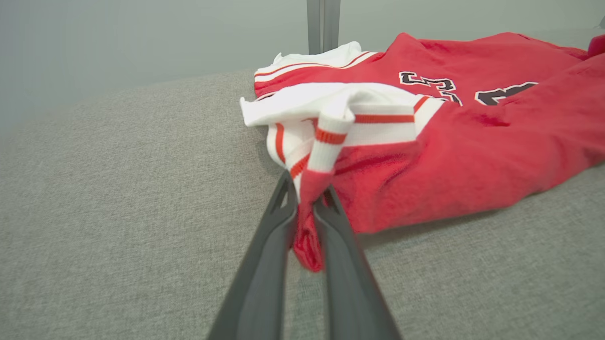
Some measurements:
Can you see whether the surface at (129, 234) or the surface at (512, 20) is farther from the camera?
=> the surface at (512, 20)
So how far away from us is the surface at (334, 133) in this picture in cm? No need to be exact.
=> 8 centimeters
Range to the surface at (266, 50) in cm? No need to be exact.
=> 60 centimeters
